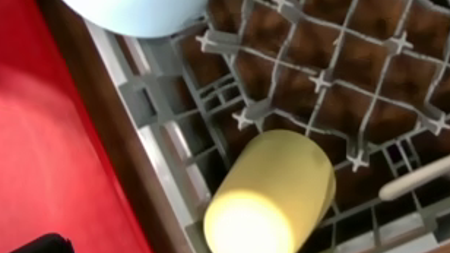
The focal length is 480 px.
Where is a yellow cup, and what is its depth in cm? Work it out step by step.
Pixel: (272, 199)
Opposite edges: (227, 177), (311, 230)
Size in pixels = √((311 - 227)² + (230 - 177)²) = 99 px
Physical size ≈ 6.0 cm
Distance = focal length × physical size / size in pixels = 480 × 6.0 / 99 = 29.1 cm
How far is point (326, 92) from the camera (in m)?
0.363
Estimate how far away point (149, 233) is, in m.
0.399
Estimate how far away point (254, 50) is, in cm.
35.5
